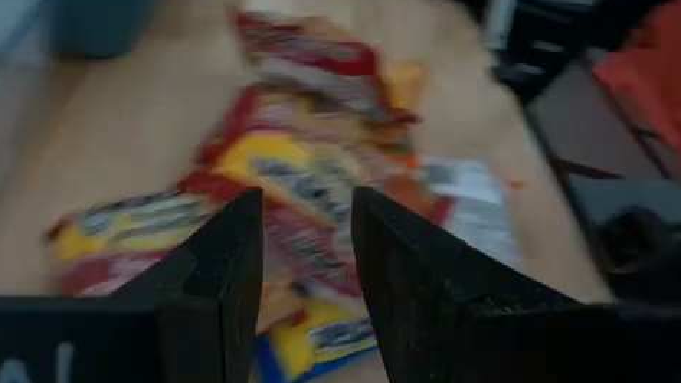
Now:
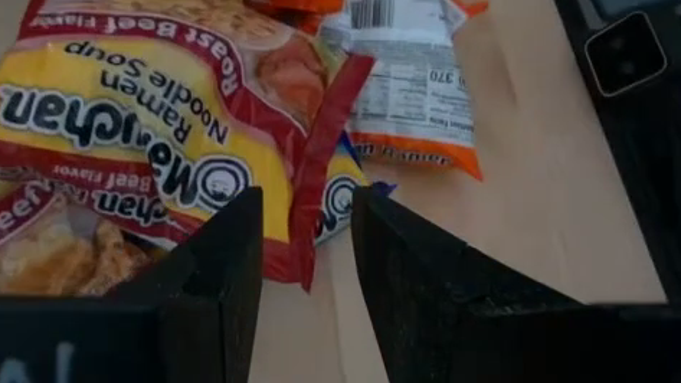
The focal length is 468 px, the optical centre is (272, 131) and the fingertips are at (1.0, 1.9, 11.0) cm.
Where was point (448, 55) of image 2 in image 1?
[500, 212]
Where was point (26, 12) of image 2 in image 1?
[223, 122]
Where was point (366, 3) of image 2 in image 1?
[438, 168]
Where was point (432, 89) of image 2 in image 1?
[491, 234]
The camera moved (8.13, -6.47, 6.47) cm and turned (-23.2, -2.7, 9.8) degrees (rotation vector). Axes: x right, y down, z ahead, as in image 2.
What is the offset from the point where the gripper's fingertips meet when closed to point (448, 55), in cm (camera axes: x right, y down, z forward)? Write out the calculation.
In image 1: (500, 212)
Lens distortion: small
Corrected for the turn = (500, 212) rotated by (23.2, 2.7, -9.8) degrees = (530, -25)
Shift in x = 530 - 448 = 82 px
Pixels from centre = 530 - 272 = 258 px
Depth = (focal length * move right - pixels from centre * move ahead) / shift = (468 * 8.13 - 258 * 6.47) / 82 = (3804.84 - 1669.26) / 82 = 2135.58 / 82 = 26.0 cm
Right of the camera = (x - centre x) * depth / focal length = (448 - 272) * 26.0 / 468 = 9.8 cm
Down from the camera = (y - centre y) * depth / focal length = (55 - 131) * 26.0 / 468 = -4.2 cm
Offset = (right, down, depth) - fingertips = (9.8, -4.2, 26.0) - (1.0, 1.9, 11.0) = (8.8, -6.1, 15.0) cm
Is that point where the fingertips would close? no
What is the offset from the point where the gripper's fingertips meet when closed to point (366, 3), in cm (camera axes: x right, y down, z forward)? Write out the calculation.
In image 1: (438, 168)
Lens distortion: small
Corrected for the turn = (438, 168) rotated by (23.2, 2.7, -9.8) degrees = (462, -62)
Shift in x = 462 - 366 = 96 px
Pixels from centre = 462 - 272 = 190 px
Depth = (focal length * move right - pixels from centre * move ahead) / shift = (468 * 8.13 - 190 * 6.47) / 96 = (3804.84 - 1229.3) / 96 = 2575.54 / 96 = 26.8 cm
Right of the camera = (x - centre x) * depth / focal length = (366 - 272) * 26.8 / 468 = 5.4 cm
Down from the camera = (y - centre y) * depth / focal length = (3 - 131) * 26.8 / 468 = -7.3 cm
Offset = (right, down, depth) - fingertips = (5.4, -7.3, 26.8) - (1.0, 1.9, 11.0) = (4.4, -9.2, 15.8) cm
Is that point where the fingertips would close? no
